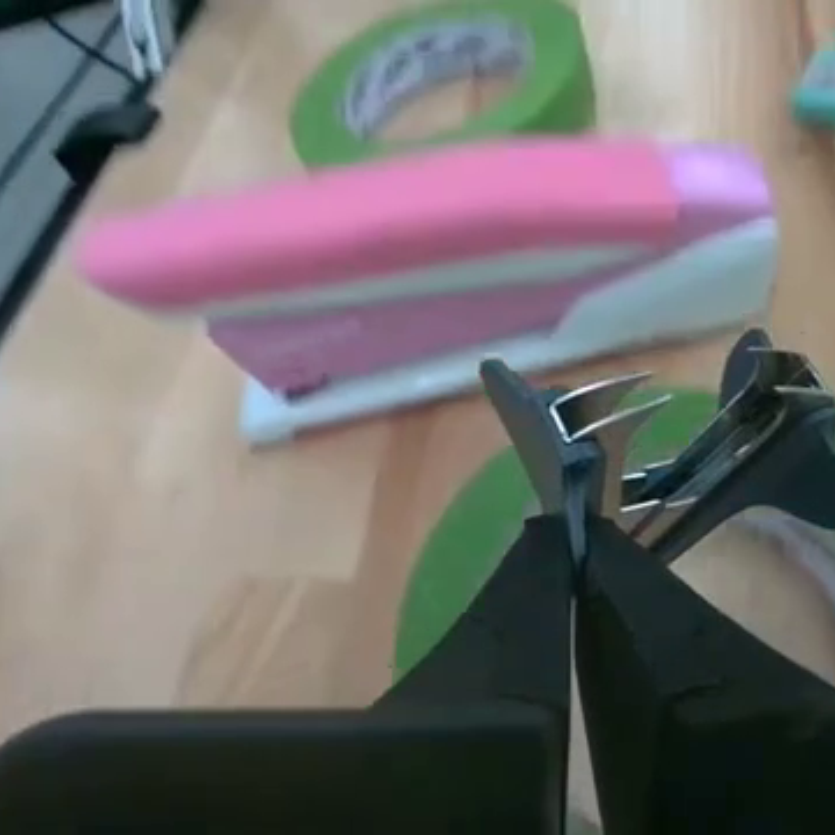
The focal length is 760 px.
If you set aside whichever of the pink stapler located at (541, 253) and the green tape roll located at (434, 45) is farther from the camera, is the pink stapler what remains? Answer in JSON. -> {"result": "yes"}
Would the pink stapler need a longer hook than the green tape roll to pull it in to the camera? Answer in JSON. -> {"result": "no"}
